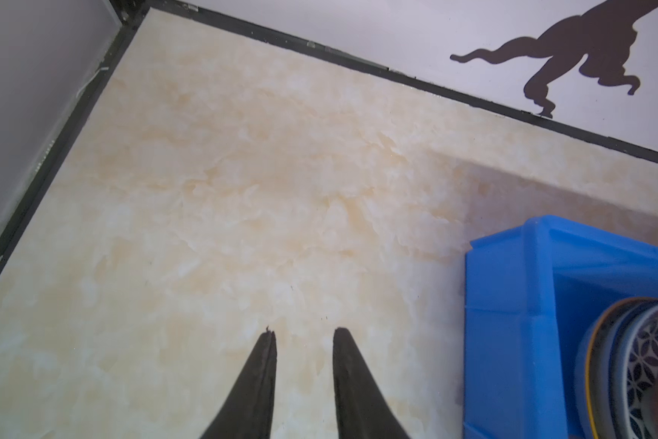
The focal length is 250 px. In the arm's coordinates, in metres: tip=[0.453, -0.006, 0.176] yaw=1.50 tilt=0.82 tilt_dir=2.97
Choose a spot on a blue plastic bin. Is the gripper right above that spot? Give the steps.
Blue plastic bin: pixel (549, 271)
Spot straight below the gripper: (281, 320)
Error right in the image ≈ 0.196 m
Error up in the image ≈ 0.035 m
Image right, in the arm's axes = (cos(yaw), sin(yaw)) = (cos(1.50), sin(1.50)) = (0.071, 0.997)
Image up, in the arm's axes = (-sin(yaw), cos(yaw)) = (-0.997, 0.071)
Move = error right × image right + error up × image up = 0.196 × (0.071, 0.997) + 0.035 × (-0.997, 0.071) = (-0.021, 0.198) m
Goal = tip + move = (0.453, -0.006) + (-0.021, 0.198) = (0.432, 0.192) m
Length of the move = √((-0.021)² + 0.198²) = 0.199 m
Lined up (within 0.02 m)? 0.199 ≥ 0.02, so no
